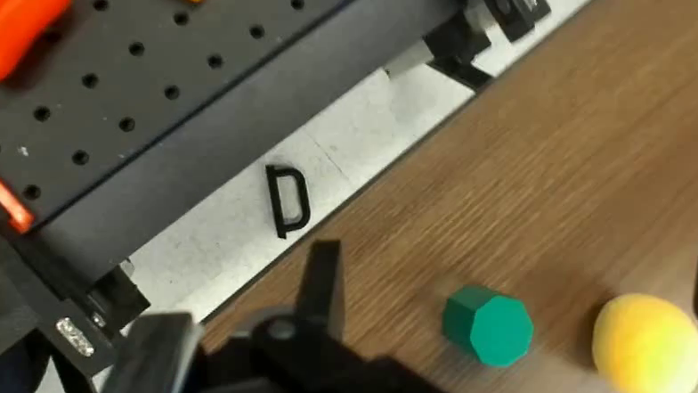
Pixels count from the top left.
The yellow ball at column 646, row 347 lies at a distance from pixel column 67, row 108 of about 32.2 centimeters.
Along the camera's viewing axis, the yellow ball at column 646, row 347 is 35.4 centimeters out.
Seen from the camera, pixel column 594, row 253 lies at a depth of 40.5 centimeters.
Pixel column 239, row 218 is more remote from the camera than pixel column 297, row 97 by 78.2 centimeters.
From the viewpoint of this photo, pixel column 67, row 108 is 30.5 centimeters away.
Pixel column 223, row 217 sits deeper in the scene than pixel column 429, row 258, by 73.1 centimeters.
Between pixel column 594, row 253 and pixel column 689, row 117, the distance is 11.3 centimeters.
